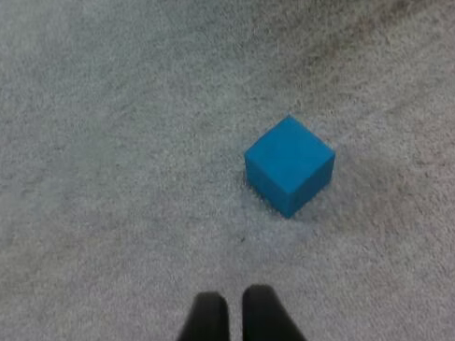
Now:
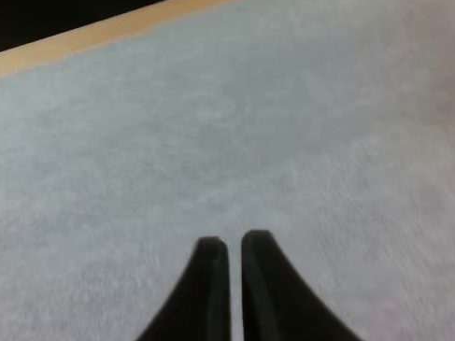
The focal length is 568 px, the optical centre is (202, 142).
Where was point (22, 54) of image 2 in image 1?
out of view
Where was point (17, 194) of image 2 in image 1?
out of view
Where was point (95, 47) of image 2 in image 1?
out of view
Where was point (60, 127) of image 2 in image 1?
out of view
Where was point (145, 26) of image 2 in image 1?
out of view
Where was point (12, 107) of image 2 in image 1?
out of view
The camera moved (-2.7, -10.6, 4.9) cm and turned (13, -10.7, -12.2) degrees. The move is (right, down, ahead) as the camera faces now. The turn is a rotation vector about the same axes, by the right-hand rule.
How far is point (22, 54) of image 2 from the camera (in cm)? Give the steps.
In image 1: out of view, so can't triangulate
Depth by eye ~ 69.4 cm
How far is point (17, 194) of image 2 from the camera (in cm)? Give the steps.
In image 1: out of view, so can't triangulate
Depth by eye ~ 52.0 cm
